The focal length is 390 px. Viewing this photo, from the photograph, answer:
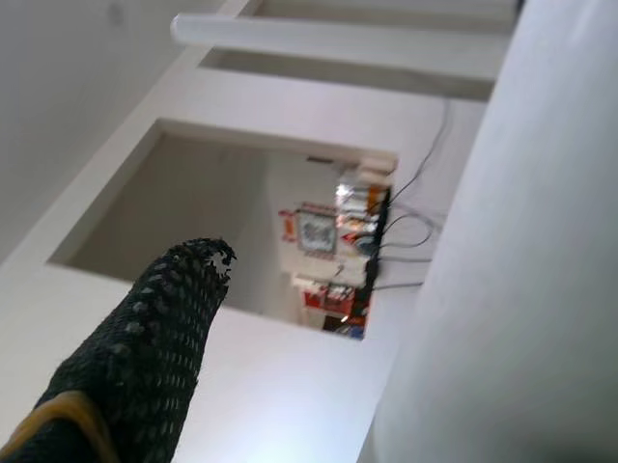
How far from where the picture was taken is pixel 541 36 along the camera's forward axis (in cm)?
8.3

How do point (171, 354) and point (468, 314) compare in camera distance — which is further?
point (468, 314)

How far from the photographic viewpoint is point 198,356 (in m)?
0.076

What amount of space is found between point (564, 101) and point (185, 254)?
0.085 metres

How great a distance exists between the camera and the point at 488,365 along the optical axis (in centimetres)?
10.1

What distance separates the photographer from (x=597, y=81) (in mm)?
73

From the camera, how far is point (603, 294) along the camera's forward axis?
0.258ft

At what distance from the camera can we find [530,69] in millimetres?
84

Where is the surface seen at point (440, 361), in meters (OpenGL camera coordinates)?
(0.030, -0.031, -0.090)

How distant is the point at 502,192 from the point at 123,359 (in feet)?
0.286

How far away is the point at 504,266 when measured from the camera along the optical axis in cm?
9.2

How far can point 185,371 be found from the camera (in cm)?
7.2

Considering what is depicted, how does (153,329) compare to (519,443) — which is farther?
(519,443)

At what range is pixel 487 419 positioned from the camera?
75 mm

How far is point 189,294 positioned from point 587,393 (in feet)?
0.295

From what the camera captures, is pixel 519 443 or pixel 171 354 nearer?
pixel 171 354

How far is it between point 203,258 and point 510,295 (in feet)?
0.239

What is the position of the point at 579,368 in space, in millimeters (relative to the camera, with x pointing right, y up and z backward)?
(59, -31, -86)

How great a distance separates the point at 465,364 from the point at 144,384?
0.200ft

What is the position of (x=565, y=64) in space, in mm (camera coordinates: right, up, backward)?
(50, 32, -77)

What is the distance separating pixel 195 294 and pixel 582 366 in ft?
0.280
